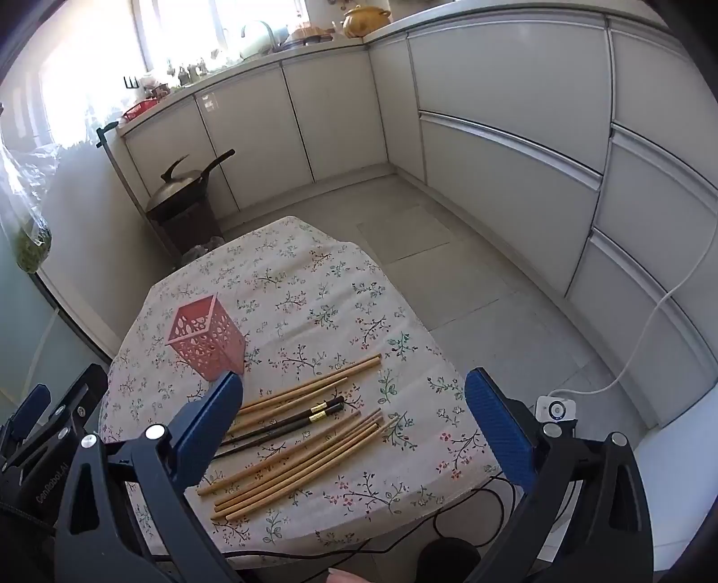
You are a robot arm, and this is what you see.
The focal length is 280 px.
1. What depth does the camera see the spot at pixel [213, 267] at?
0.574 metres.
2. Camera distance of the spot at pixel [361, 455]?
0.263 metres.
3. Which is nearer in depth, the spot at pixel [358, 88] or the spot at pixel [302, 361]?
The spot at pixel [302, 361].
